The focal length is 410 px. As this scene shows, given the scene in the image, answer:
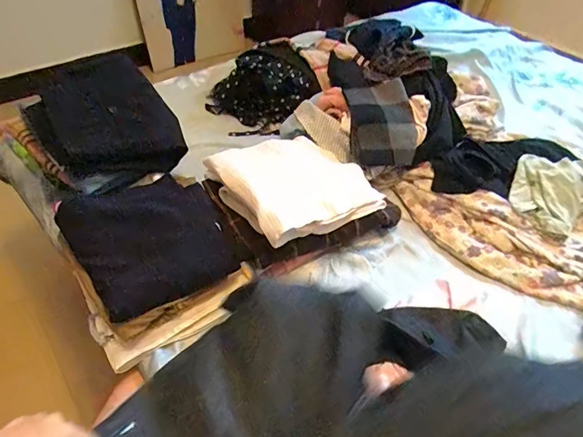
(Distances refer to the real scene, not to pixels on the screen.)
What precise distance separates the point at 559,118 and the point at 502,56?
14.75 inches

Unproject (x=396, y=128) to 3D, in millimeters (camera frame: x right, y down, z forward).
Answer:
(241, -208, 946)

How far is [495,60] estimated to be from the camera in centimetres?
142.7

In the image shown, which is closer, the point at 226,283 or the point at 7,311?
the point at 226,283

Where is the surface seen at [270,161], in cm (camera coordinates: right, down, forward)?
(-4.6, -12.6, 90.5)

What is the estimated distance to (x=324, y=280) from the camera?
0.814 m

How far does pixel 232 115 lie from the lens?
44.34 inches

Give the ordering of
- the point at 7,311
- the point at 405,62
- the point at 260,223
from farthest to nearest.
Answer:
the point at 405,62 → the point at 7,311 → the point at 260,223

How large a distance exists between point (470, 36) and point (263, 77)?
2.940 feet

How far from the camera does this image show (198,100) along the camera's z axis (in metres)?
1.275

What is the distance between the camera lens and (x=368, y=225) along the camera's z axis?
85.7 centimetres

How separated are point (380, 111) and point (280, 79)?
30.6 centimetres

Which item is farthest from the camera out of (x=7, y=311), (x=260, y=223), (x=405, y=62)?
(x=405, y=62)

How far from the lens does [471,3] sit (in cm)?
227.9

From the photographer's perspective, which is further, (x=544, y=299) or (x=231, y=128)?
(x=231, y=128)

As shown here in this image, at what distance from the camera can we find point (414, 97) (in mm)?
988

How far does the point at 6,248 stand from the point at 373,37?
107.3 centimetres

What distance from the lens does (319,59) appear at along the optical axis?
1154 millimetres

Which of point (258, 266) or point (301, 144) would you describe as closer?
point (258, 266)

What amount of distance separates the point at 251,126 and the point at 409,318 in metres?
0.665

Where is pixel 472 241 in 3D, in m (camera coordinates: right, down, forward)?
(0.383, 0.048, 0.874)

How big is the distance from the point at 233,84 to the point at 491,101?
0.683 metres

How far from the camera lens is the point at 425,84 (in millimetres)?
1012
